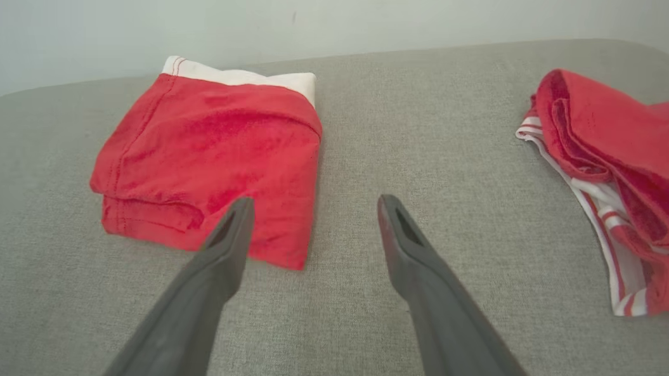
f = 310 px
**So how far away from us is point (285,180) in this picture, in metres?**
0.216 m

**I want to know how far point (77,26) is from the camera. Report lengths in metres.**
0.560 m

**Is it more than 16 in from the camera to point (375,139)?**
Nope

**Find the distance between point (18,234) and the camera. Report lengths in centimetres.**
26.1 cm

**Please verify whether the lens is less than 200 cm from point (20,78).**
Yep

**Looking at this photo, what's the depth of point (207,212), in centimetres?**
20.0 cm

